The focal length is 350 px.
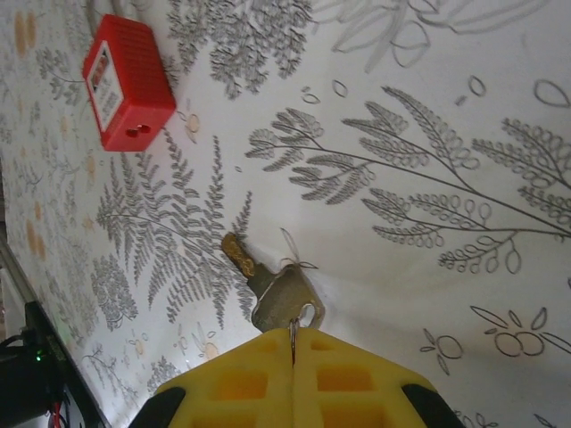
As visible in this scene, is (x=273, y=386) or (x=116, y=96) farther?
(x=116, y=96)

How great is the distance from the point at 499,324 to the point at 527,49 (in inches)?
2.20

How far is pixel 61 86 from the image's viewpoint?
253mm

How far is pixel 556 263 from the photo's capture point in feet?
0.22

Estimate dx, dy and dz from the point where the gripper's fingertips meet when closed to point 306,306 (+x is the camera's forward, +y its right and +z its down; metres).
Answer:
(0.016, 0.005, -0.007)

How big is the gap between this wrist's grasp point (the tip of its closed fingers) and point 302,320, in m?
0.02

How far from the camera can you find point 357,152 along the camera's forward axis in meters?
0.09

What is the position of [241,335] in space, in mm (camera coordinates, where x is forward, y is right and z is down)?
(138, -19, 48)

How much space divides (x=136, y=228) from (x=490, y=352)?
0.570ft

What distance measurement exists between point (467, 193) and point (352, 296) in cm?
4.2

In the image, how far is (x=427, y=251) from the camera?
0.08 m

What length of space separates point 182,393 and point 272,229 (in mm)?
65

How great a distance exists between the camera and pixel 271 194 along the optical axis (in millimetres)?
117

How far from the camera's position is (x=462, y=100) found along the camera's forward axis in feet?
0.24

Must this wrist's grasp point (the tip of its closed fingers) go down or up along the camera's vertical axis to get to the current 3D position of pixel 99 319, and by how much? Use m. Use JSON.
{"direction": "down", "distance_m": 0.042}

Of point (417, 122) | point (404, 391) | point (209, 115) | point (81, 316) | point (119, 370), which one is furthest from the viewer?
point (81, 316)

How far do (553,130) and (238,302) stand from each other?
0.366 ft

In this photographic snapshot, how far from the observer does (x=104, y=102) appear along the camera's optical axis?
0.501 ft

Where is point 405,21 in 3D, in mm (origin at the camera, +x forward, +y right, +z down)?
(81, 27, -45)

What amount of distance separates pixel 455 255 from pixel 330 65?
5.9cm

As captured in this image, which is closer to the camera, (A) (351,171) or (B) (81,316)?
(A) (351,171)

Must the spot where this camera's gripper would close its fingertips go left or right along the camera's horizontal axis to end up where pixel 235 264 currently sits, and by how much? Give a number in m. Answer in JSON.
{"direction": "left", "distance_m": 0.021}

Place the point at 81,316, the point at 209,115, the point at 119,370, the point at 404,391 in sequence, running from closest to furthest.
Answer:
the point at 404,391, the point at 209,115, the point at 119,370, the point at 81,316

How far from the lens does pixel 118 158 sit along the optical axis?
199 millimetres

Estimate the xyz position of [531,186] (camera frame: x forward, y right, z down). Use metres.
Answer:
(0.068, 0.048, -0.005)

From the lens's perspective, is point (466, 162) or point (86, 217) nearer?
point (466, 162)

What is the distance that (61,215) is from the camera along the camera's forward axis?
0.954ft
